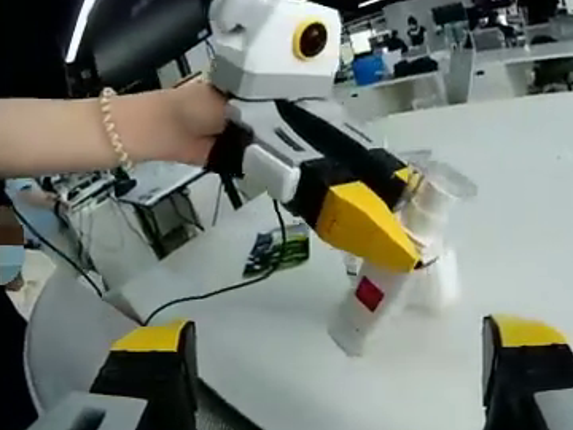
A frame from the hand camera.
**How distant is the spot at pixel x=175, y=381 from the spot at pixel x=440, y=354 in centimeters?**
Taking depth into account, the spot at pixel x=440, y=354 and the spot at pixel x=175, y=381 are 26.5 centimeters apart.

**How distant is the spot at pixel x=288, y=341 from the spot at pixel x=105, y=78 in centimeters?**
Taking depth into account, the spot at pixel x=105, y=78 and the spot at pixel x=288, y=341 are 106.1 centimeters apart.

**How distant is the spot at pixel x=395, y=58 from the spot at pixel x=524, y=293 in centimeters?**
Taking depth into account, the spot at pixel x=524, y=293 and the spot at pixel x=395, y=58 are 324.6 centimeters apart.

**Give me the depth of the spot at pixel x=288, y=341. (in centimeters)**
In this image, the depth of the spot at pixel x=288, y=341 is roughly 37.0 centimeters.

